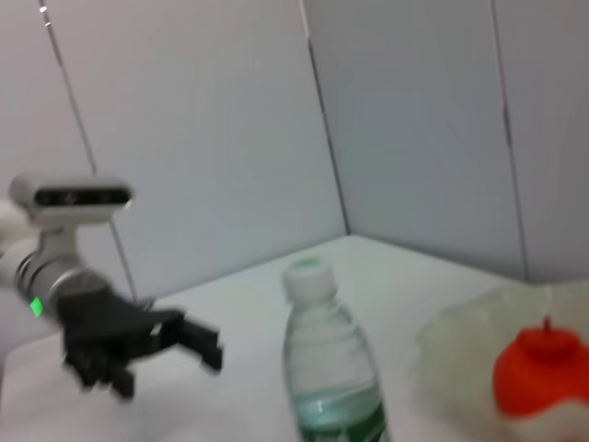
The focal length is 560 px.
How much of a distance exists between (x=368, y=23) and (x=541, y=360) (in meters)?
0.570

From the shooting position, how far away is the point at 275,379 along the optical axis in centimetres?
57.4

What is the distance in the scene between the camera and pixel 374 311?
689 mm

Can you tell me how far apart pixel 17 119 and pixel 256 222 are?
0.397 metres

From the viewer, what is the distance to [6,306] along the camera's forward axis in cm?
81.6

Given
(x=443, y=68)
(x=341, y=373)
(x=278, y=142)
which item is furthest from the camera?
(x=278, y=142)

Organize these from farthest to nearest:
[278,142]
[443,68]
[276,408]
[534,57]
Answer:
[278,142], [443,68], [534,57], [276,408]

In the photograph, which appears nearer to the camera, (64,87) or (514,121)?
(514,121)

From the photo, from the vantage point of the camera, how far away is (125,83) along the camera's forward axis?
84.2cm

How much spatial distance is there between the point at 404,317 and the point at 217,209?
408mm

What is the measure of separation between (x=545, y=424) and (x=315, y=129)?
713 mm

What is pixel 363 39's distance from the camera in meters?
0.835

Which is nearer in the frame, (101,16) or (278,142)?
(101,16)

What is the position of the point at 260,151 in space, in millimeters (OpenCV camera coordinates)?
(-68, -122, 958)

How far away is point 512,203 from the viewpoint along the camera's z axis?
689 mm

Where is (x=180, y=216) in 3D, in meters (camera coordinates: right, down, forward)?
(-0.196, -0.009, 0.914)

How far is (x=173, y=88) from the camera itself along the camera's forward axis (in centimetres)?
87.4

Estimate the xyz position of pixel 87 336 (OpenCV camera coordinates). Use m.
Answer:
(-0.167, 0.090, 0.441)

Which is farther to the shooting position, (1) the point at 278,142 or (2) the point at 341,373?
(1) the point at 278,142

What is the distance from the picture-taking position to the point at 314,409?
0.343 m

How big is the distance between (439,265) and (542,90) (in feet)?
0.949

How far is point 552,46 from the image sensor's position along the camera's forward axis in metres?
0.571

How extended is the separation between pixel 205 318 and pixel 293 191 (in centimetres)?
31.1
